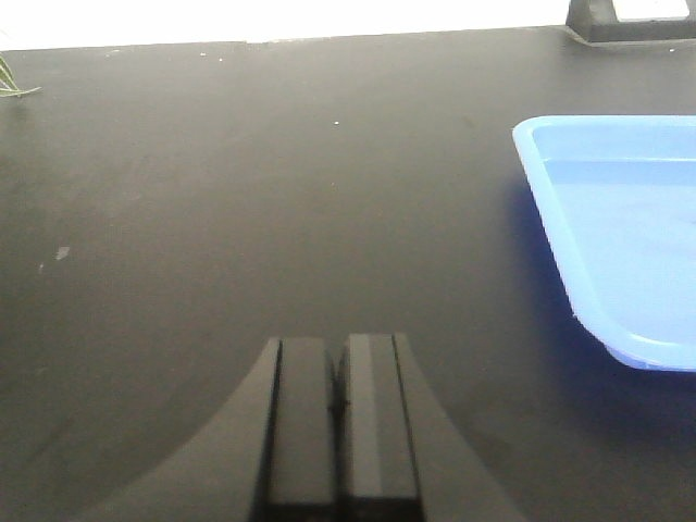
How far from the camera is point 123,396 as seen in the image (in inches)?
10.55

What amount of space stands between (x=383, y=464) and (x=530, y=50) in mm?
687

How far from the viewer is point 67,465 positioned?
9.39 inches

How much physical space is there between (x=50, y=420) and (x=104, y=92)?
0.458 m

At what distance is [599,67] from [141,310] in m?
0.551

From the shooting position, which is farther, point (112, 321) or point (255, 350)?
point (112, 321)

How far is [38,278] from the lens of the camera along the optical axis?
0.347m

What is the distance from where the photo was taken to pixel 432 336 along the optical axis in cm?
29.0

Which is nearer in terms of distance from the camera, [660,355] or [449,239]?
[660,355]

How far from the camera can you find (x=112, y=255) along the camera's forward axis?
0.364m

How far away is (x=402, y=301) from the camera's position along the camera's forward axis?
31.3 centimetres

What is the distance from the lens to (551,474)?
225 mm

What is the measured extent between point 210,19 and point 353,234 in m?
0.523

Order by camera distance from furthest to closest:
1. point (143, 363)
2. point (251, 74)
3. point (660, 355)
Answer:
point (251, 74) → point (143, 363) → point (660, 355)

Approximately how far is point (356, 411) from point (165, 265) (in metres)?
0.290

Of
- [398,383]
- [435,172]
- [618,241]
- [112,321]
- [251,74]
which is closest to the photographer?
[398,383]

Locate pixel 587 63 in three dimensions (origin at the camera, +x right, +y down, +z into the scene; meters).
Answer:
(0.287, -0.198, 0.616)

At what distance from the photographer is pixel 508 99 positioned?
0.549m

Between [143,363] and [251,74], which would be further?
[251,74]

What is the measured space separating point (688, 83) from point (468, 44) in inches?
10.13

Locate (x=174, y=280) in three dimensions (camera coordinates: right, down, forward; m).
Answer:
(-0.102, 0.027, 0.340)

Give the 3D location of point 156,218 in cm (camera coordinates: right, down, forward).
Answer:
(-13.4, -1.4, 39.9)

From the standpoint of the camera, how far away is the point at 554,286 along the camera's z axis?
1.037 ft
